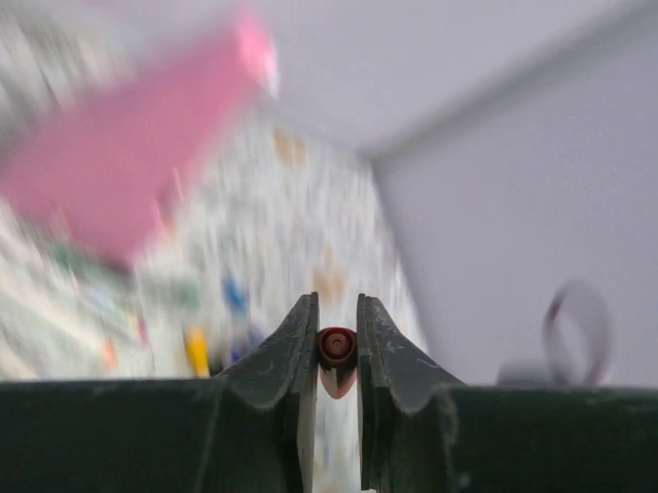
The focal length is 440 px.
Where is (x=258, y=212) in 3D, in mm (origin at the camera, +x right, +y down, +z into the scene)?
(-81, -40, 515)

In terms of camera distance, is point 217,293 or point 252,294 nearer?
point 217,293

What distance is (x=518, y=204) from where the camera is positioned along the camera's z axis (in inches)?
26.95

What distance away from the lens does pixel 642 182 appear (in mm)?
590

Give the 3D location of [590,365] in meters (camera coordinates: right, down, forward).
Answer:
(0.372, 0.169, 0.605)

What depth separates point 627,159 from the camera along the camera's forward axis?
60.2cm

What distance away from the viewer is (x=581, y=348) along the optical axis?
2.013 feet

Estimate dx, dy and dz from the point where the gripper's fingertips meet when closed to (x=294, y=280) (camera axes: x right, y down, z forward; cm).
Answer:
(-4.4, 2.0, 36.9)

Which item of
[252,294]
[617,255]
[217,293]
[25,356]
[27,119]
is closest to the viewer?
[25,356]

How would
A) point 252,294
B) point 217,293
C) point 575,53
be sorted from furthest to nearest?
1. point 575,53
2. point 252,294
3. point 217,293

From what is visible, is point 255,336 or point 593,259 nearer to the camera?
point 255,336

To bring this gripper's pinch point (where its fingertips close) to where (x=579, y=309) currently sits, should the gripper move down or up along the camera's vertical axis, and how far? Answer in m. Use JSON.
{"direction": "down", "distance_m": 0.071}

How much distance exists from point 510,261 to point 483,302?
7.9cm

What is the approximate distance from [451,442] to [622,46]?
2.561 feet

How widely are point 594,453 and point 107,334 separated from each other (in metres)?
0.35

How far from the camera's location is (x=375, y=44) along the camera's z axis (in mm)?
561

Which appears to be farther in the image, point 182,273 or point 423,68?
point 423,68

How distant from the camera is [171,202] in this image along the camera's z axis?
12.65 inches

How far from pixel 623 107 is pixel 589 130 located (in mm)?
52

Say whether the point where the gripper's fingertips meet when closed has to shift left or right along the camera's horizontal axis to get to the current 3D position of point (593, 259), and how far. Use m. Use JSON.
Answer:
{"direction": "right", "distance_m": 0.376}

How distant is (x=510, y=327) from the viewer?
67.3 centimetres

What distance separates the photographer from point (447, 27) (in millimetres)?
565

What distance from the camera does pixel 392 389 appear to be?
0.231 ft

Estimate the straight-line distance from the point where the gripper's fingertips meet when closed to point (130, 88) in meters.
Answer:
0.20

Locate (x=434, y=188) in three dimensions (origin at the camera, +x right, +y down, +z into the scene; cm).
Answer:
(18.6, -10.2, 77.2)

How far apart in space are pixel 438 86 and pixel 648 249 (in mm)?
382

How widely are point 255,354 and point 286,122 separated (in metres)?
0.59
